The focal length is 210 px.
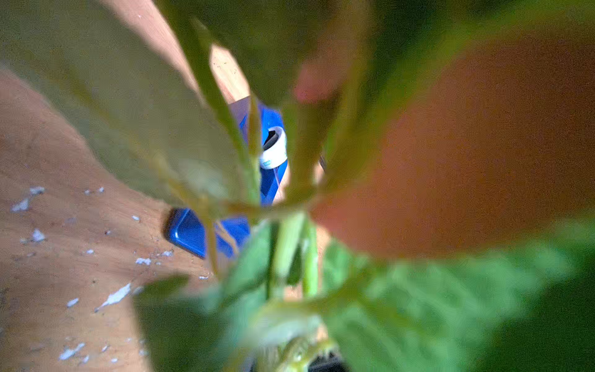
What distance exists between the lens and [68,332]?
3.70 inches

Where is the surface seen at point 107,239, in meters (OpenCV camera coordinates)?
(-0.109, 0.027, 0.116)

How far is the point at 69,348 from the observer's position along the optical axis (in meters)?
0.093

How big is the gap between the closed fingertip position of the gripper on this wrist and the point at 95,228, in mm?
117

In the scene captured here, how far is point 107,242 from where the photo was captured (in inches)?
4.54

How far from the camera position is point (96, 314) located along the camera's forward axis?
0.341ft

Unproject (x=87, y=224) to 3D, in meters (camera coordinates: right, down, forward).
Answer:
(-0.113, 0.018, 0.109)

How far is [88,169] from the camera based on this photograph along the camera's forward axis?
0.377 feet

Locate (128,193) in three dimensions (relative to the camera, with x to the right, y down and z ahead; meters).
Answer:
(-0.110, 0.003, 0.131)

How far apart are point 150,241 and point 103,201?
3.5 centimetres

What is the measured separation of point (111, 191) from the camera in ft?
0.402

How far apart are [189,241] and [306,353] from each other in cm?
10.8

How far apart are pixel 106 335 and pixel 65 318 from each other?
20 mm

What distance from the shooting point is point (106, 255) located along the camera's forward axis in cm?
11.3

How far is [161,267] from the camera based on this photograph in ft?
0.459

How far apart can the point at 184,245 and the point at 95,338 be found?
0.188 ft

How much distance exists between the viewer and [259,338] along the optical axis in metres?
0.067
